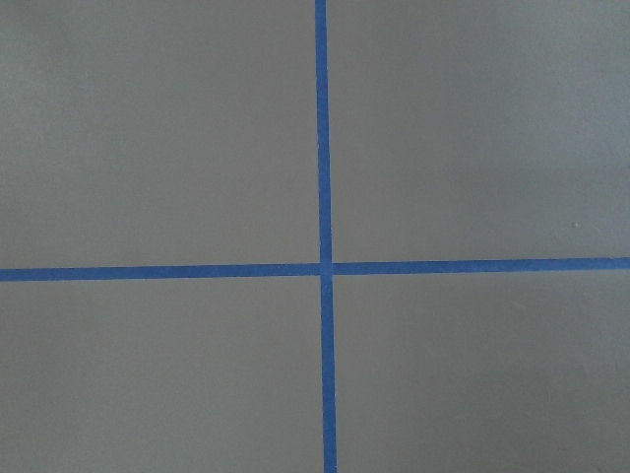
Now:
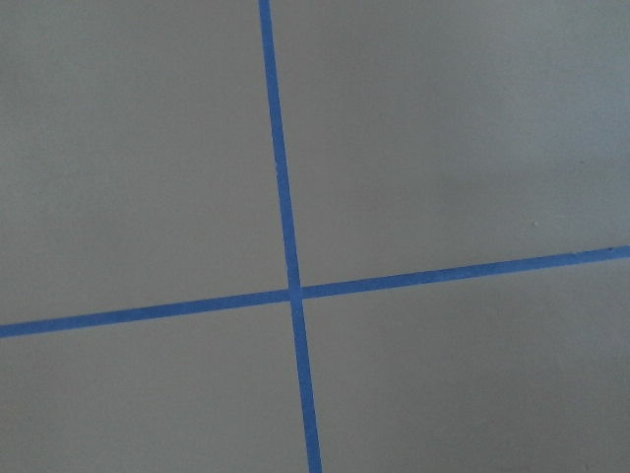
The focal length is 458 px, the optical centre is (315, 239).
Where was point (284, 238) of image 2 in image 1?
[320, 212]
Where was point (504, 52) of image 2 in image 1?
[562, 46]
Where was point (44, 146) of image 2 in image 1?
[87, 94]
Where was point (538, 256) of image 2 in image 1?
[575, 257]
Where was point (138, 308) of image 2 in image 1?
[167, 267]
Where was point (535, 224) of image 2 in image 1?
[574, 224]
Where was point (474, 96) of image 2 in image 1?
[527, 88]
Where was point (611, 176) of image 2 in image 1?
out of view
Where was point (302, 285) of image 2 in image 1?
[334, 261]
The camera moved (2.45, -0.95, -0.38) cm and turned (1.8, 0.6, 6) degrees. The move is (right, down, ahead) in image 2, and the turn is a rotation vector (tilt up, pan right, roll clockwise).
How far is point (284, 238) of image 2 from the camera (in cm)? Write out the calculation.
Same point in image 1: (320, 212)
Lens distortion: small
Corrected for the turn = (320, 212) rotated by (-1.8, -0.6, -6) degrees = (313, 226)
Disparity in x = 313 - 284 = 29 px
Pixels from centre = 313 - 315 = -2 px
Depth = (focal length * move right - pixels from centre * move ahead) / disparity = (458 * 2.45 - (-2) * (-0.38)) / 29 = (1122.1 - 0.76) / 29 = 1121.34 / 29 = 38.7 cm
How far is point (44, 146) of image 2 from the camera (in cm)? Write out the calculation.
Same point in image 1: (87, 94)
Lens distortion: small
Corrected for the turn = (87, 94) rotated by (-1.8, -0.6, -6) degrees = (70, 134)
Disparity in x = 70 - 44 = 26 px
Pixels from centre = 70 - 315 = -245 px
Depth = (focal length * move right - pixels from centre * move ahead) / disparity = (458 * 2.45 - (-245) * (-0.38)) / 26 = (1122.1 - 93.1) / 26 = 1029 / 26 = 39.6 cm
